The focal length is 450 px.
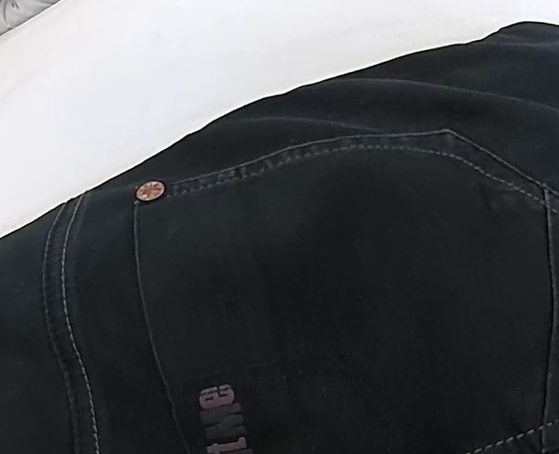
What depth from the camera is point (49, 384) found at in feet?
0.444

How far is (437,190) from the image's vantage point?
14.5cm

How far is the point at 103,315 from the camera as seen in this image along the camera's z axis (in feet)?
0.470

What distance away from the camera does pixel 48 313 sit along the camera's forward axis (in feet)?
0.481

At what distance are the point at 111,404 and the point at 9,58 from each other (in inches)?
24.65

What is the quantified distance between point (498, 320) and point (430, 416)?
3.5 centimetres

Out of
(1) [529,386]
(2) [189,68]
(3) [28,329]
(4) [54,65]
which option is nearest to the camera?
(1) [529,386]

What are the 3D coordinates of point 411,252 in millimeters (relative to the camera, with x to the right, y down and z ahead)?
(40, 7, 134)

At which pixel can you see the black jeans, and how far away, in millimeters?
[370, 317], 127 millimeters

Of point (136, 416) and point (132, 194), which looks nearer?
point (136, 416)

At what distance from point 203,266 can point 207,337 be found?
0.024 m

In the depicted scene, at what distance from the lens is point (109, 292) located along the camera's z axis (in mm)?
147

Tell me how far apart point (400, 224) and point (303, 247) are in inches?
1.24

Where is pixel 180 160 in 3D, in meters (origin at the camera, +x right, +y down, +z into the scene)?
(-0.041, -0.029, 0.184)

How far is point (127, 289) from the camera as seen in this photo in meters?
0.146

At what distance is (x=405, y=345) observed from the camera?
121mm

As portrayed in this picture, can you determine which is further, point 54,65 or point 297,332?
point 54,65

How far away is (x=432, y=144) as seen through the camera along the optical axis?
0.159 metres
